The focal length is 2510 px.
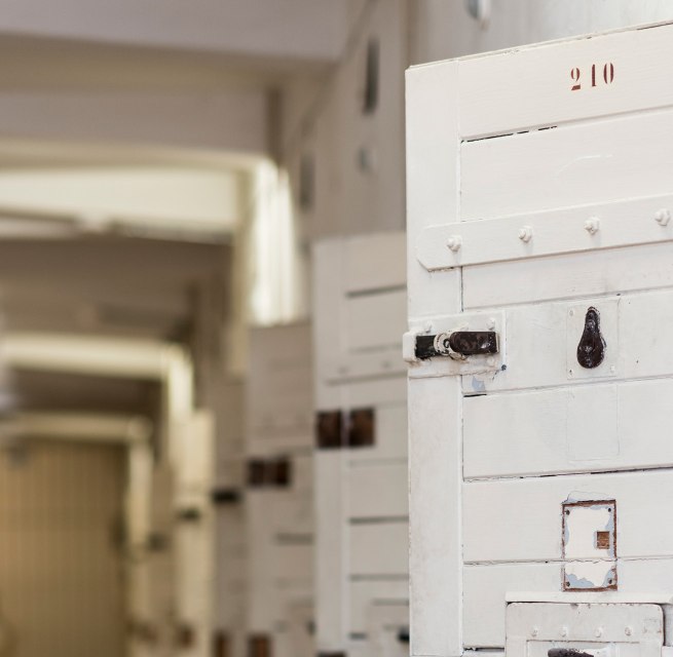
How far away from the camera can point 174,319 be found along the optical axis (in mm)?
26052

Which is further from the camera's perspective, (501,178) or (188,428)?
(188,428)

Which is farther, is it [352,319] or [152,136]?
[152,136]

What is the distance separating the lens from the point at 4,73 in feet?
48.4

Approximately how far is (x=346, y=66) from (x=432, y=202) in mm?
6406

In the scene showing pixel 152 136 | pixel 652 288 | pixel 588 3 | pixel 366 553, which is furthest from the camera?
pixel 152 136

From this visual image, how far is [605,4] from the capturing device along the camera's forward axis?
7.07 meters

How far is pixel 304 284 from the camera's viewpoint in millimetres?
14601

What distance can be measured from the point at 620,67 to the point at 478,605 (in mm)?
1355

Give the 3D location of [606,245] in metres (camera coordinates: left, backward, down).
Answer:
(-0.64, -5.97, -0.20)

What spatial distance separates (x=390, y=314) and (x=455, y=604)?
308cm

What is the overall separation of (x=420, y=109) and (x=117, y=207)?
510 inches

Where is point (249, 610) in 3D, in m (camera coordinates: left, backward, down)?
(0.44, -12.49, 1.41)

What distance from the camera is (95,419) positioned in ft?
129

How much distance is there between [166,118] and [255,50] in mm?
3180

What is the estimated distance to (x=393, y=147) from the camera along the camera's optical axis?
10.8m

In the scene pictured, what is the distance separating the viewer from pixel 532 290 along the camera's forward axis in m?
6.18

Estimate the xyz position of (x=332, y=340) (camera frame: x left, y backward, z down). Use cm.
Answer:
(2, -937, 4)

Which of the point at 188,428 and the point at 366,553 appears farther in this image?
the point at 188,428

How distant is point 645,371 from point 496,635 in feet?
2.49

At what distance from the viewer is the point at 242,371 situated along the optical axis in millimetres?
19162

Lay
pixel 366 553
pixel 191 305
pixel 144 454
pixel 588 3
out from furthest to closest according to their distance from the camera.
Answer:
1. pixel 144 454
2. pixel 191 305
3. pixel 366 553
4. pixel 588 3

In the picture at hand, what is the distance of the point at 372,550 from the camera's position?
9.05m
